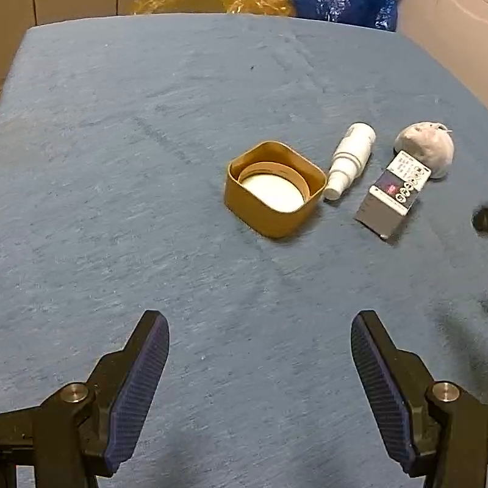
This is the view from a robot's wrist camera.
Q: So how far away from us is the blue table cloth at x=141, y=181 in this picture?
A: 28.6 cm.
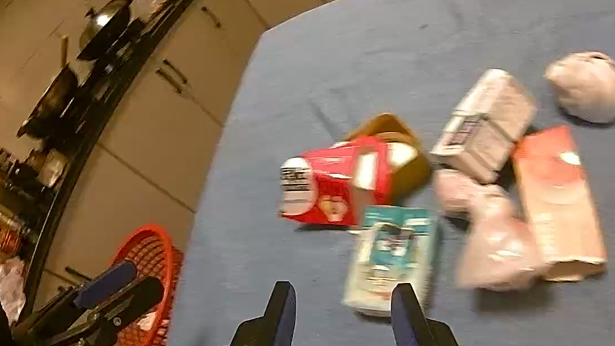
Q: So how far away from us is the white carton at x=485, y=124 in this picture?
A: 21.8 cm.
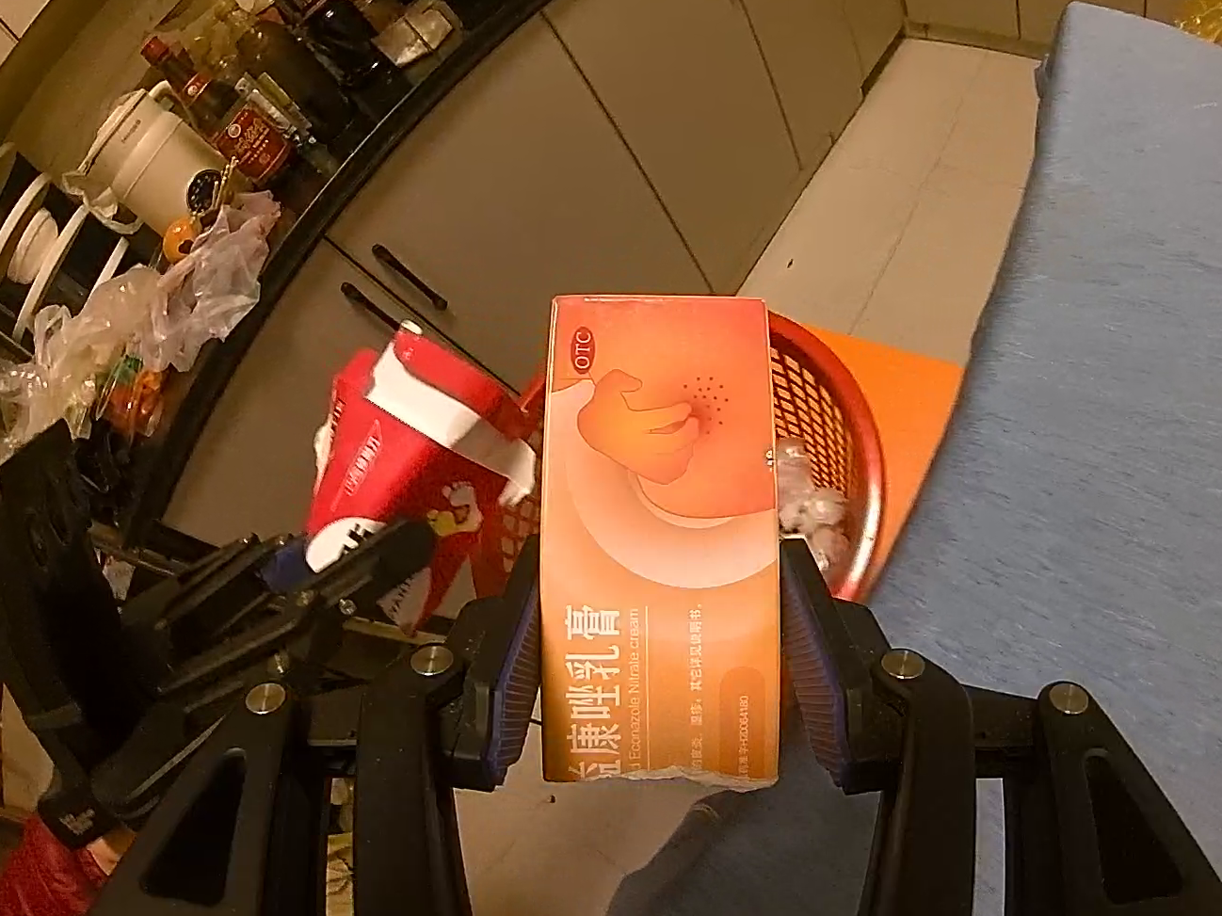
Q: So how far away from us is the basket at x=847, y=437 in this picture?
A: 24.6 cm.
